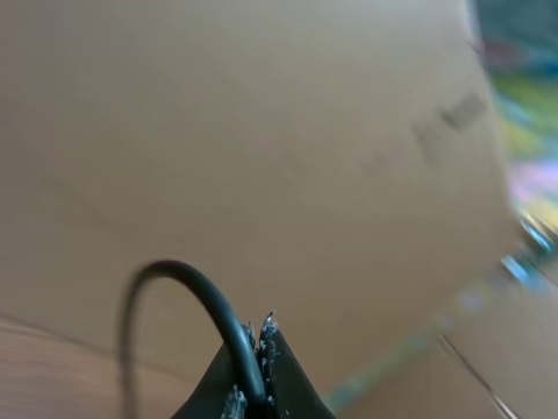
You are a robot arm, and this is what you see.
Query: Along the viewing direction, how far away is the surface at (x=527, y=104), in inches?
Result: I'd estimate 99.6 in.
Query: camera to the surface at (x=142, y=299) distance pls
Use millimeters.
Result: Looks like 568 mm.
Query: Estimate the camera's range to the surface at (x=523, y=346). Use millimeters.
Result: It's roughly 981 mm from the lens.
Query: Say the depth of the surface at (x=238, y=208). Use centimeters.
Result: Roughly 55.7 cm from the viewpoint.
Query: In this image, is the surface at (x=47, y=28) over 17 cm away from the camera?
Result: yes
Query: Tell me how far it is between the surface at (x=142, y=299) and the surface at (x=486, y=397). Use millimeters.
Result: The distance is about 889 mm.
